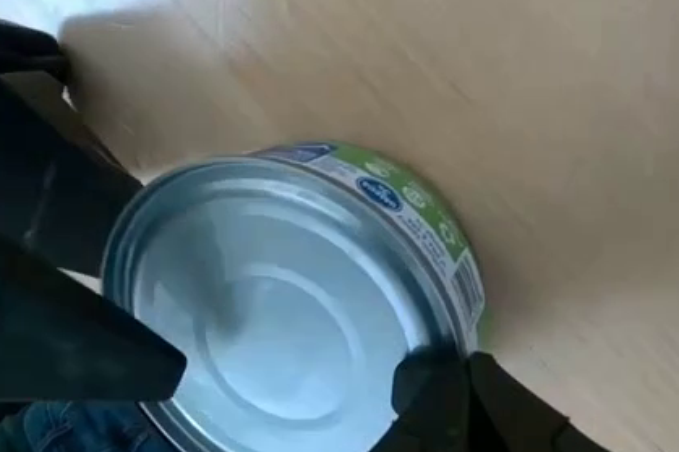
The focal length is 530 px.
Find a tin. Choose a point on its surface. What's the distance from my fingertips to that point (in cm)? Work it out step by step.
Where the fingertips would meet: pixel (467, 377), depth ≈ 10.9 cm
Tin: pixel (287, 260), depth ≈ 10.1 cm
Ahead = object depth - fingertip depth = 10.1 - 10.9 = -0.8 cm
Right of the fingertips ≈ -3.5 cm
Down from the fingertips ≈ -2.4 cm
Distance = √(ahead² + right² + down²) = √((-0.8)² + (-3.5)² + (-2.4)²) = 4.3 cm
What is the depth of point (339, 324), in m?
0.103
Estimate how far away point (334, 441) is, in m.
0.112
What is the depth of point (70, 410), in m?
0.676
